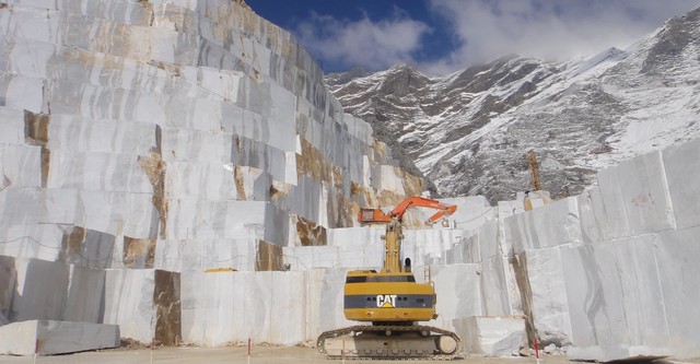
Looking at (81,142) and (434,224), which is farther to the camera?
(434,224)

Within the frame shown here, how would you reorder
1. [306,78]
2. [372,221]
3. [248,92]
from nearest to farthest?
[372,221], [248,92], [306,78]

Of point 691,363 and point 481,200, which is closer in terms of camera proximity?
point 691,363

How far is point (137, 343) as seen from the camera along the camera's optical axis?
66.2ft

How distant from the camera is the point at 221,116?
32000mm

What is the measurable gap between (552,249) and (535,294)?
4.37 feet

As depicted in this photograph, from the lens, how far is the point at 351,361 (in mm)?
15203

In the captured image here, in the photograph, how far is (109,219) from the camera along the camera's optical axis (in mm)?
25906

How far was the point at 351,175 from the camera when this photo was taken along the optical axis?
1713 inches

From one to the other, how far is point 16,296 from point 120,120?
13.2m

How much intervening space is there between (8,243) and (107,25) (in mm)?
16212

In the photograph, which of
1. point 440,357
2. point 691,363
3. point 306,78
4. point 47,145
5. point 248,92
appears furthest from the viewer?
point 306,78

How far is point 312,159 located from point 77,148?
1393 centimetres

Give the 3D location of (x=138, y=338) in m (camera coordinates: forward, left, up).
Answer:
(20.48, 7.40, -5.47)

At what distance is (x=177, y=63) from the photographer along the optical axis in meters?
34.0

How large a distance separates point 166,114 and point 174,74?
118 inches

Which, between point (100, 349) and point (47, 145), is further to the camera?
point (47, 145)

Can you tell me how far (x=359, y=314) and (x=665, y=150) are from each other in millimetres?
8272

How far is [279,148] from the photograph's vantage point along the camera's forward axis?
34.7 m

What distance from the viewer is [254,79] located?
36.3 meters

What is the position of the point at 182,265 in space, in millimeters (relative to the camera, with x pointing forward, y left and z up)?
(25000, 7161, -3545)

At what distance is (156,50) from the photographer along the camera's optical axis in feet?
111

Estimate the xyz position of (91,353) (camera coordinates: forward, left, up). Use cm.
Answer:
(1728, 763, -506)
